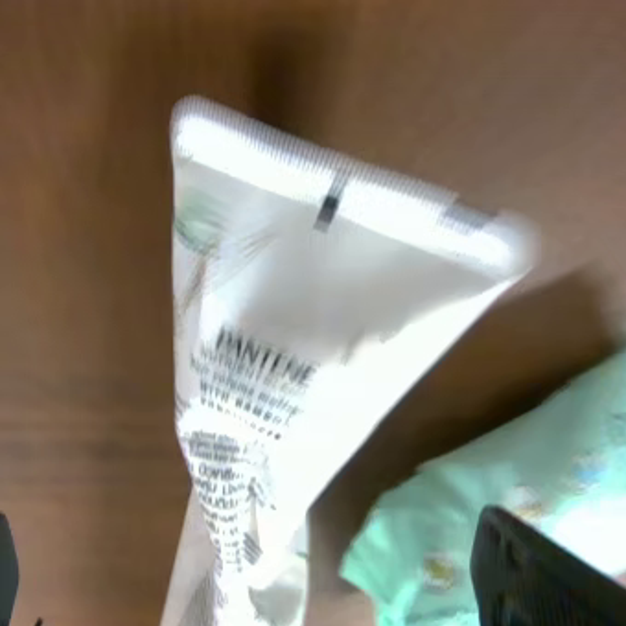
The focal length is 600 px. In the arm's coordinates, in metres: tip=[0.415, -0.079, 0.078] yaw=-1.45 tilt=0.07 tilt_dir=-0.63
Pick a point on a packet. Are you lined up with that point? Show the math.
Packet: pixel (343, 267)
Going straight down, the gripper lands at: (236, 428)
Offset right in the image: about 0.023 m
Offset up in the image: about 0.032 m
Image right, in the arm's axes = (cos(yaw), sin(yaw)) = (cos(-1.45), sin(-1.45)) = (0.121, -0.993)
Image up, in the arm's axes = (-sin(yaw), cos(yaw)) = (0.993, 0.121)
Move = offset right * image right + offset up * image up = 0.023 * (0.121, -0.993) + 0.032 * (0.993, 0.121) = (0.035, -0.019) m
New position = tip + move = (0.415, -0.079) + (0.035, -0.019) = (0.450, -0.098) m
Distance to move = sqrt(0.035^2 + (-0.019)^2) = 0.040 m
Lined up (within 0.02 m)? 0.040 >= 0.02, so no
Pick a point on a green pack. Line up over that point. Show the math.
Green pack: pixel (597, 466)
Going straight down, the gripper lands at: (236, 428)
Offset right in the image: about 0.100 m
Offset up in the image: about -0.028 m
Image right, in the arm's axes = (cos(yaw), sin(yaw)) = (cos(-1.45), sin(-1.45)) = (0.121, -0.993)
Image up, in the arm's axes = (-sin(yaw), cos(yaw)) = (0.993, 0.121)
Move = offset right * image right + offset up * image up = 0.100 * (0.121, -0.993) + (-0.028) * (0.993, 0.121) = (-0.016, -0.103) m
New position = tip + move = (0.415, -0.079) + (-0.016, -0.103) = (0.399, -0.182) m
Distance to move = sqrt((-0.016)^2 + (-0.103)^2) = 0.104 m
Lined up before the move (within 0.02 m)? 0.104 >= 0.02, so no
